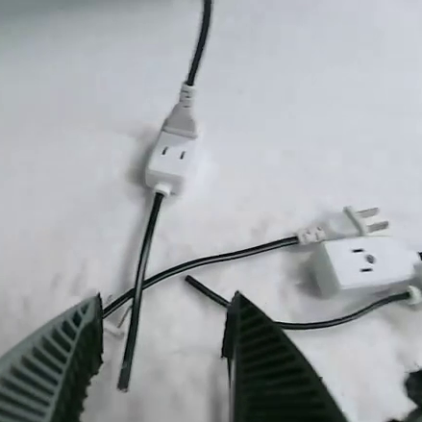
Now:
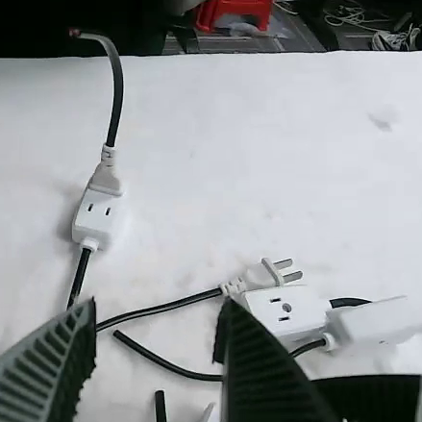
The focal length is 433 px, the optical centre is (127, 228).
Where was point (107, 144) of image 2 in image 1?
[186, 83]
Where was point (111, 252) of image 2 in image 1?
[185, 196]
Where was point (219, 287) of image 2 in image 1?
[296, 236]
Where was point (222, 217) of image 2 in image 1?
[303, 162]
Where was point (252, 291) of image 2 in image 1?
[332, 241]
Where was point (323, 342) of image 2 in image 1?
[406, 296]
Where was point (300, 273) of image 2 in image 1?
[386, 223]
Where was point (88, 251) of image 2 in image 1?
[161, 196]
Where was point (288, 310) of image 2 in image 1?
[371, 261]
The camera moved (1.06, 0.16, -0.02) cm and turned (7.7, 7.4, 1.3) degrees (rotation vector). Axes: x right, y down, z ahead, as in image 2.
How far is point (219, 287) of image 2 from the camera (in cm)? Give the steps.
In image 1: (296, 236)
Lens distortion: small
With the camera's turn undone = (296, 236) rotated by (-7.7, -7.4, -1.3) degrees = (236, 290)
Shift in x = 236 - 219 = 17 px
Pixels from centre = 236 - 127 = 109 px
Depth = (focal length × move right - pixels from centre × move ahead) / shift = (433 × 1.06 - 109 × (-0.02)) / 17 = (458.98 - (-2.18)) / 17 = 461.16 / 17 = 27.1 cm
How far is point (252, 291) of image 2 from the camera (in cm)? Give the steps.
In image 1: (332, 241)
Lens distortion: small
With the camera's turn undone = (332, 241) rotated by (-7.7, -7.4, -1.3) degrees = (270, 294)
Shift in x = 270 - 252 = 18 px
Pixels from centre = 270 - 127 = 143 px
Depth = (focal length × move right - pixels from centre × move ahead) / shift = (433 × 1.06 - 143 × (-0.02)) / 18 = (458.98 - (-2.86)) / 18 = 461.84 / 18 = 25.7 cm
